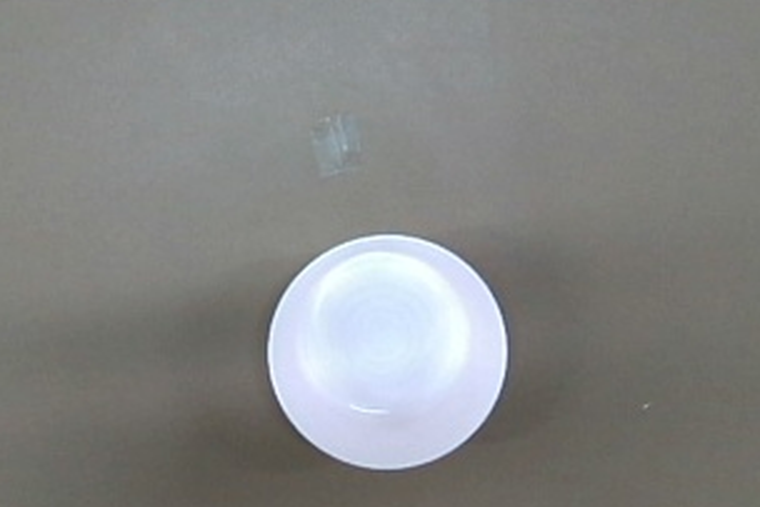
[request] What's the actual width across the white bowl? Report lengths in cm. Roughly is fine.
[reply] Approximately 13 centimetres.
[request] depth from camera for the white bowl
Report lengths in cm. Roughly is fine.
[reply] Approximately 53 centimetres.
